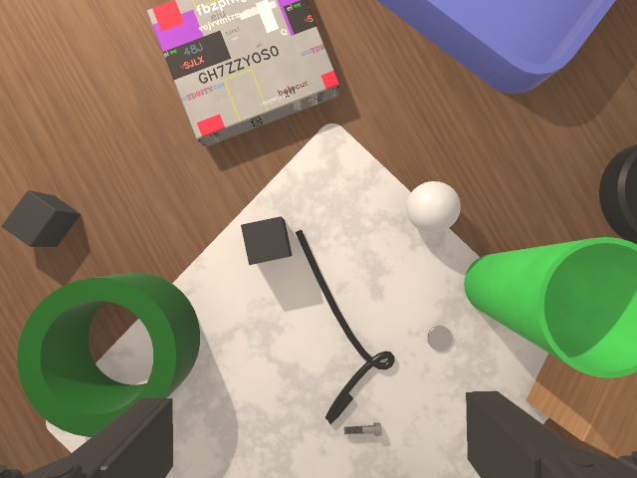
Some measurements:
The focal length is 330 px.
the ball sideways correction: Right: 83 millimetres
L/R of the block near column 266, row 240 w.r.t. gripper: Left
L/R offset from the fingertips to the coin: Right: 100 millimetres
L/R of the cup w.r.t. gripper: Right
